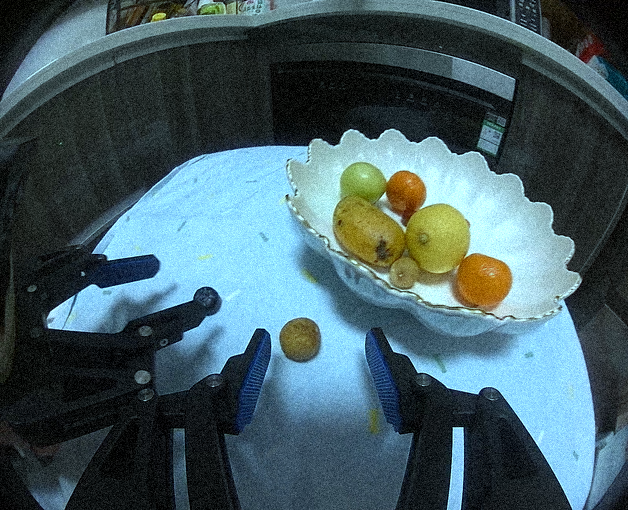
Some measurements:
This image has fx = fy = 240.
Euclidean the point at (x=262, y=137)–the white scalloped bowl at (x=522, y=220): 27.2 in
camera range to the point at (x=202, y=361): 5.6 in
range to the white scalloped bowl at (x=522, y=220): 7.8 in
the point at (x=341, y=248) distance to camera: 7.7 in
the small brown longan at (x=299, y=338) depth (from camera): 5.4 in
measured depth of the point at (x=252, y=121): 23.3 in
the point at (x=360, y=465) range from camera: 4.0 in
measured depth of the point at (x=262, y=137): 25.3 in
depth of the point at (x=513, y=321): 3.8 in
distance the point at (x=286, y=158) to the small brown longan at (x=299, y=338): 12.1 in
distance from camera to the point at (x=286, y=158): 13.8 in
